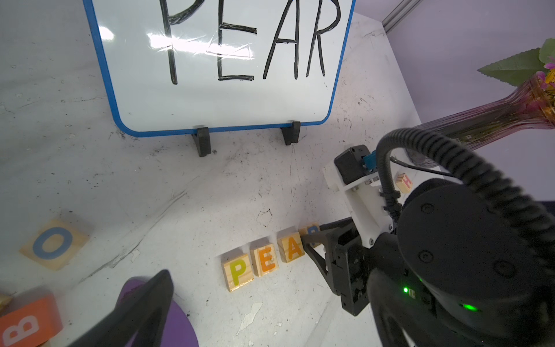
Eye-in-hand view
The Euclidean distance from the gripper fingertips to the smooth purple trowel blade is 0.146 m.
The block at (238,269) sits 0.146 m from the gripper's fingertips.
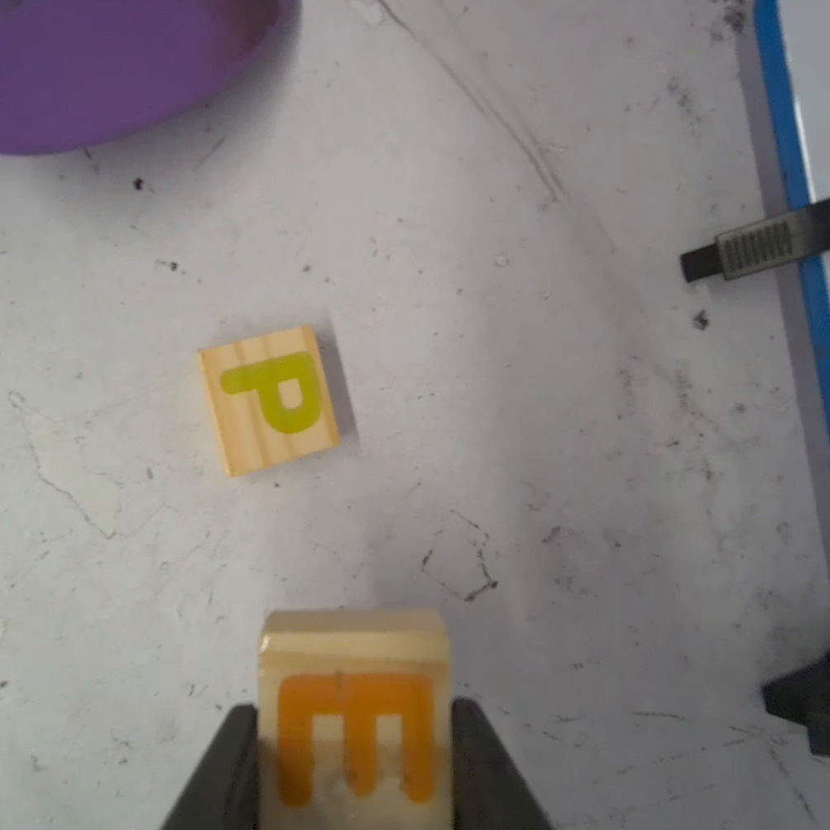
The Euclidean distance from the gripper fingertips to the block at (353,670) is 0.021 m.
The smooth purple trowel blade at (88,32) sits 0.137 m from the gripper's fingertips.
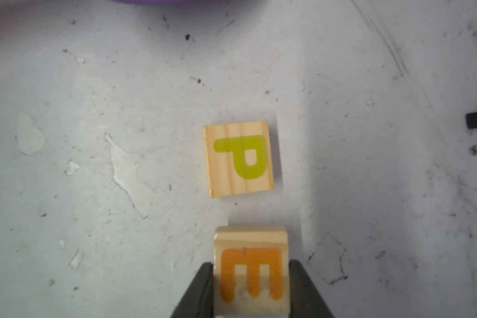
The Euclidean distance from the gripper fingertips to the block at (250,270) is 0.010 m.
